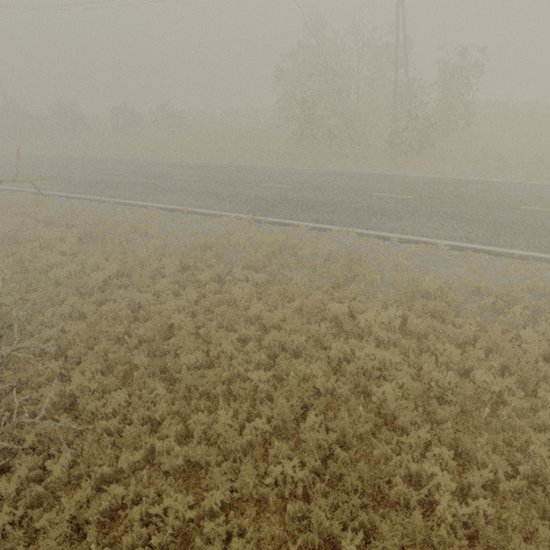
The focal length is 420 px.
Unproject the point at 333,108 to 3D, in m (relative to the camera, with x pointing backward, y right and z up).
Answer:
(-25.98, 3.79, 10.84)

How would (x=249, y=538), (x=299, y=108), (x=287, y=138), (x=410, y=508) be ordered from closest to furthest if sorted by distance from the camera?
(x=249, y=538)
(x=410, y=508)
(x=299, y=108)
(x=287, y=138)

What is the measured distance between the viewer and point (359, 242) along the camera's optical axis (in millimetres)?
14353

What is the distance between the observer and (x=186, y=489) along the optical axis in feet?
24.8

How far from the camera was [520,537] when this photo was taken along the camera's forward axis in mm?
5600

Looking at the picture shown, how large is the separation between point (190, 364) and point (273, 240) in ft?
19.8

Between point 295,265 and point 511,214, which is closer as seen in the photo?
point 295,265

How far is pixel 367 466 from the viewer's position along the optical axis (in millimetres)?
6793

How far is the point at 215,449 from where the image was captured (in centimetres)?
767

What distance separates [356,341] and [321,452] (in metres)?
3.11

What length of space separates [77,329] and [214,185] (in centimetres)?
1199

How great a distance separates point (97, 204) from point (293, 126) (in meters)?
13.2

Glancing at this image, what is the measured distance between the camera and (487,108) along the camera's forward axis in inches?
1149

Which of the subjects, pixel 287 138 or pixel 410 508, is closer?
pixel 410 508

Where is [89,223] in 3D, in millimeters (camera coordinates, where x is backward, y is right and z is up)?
(-19269, -8138, 2395)

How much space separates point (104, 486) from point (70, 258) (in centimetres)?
1022

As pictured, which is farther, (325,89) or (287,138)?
(287,138)

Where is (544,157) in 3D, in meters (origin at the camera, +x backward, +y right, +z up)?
(-20.26, 14.06, 6.14)

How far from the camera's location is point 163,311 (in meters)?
11.7

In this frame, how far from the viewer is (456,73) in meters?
24.2

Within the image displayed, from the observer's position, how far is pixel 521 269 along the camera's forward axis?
11.7 m

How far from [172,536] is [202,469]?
115 centimetres

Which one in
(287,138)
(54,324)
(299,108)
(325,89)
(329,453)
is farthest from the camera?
(287,138)
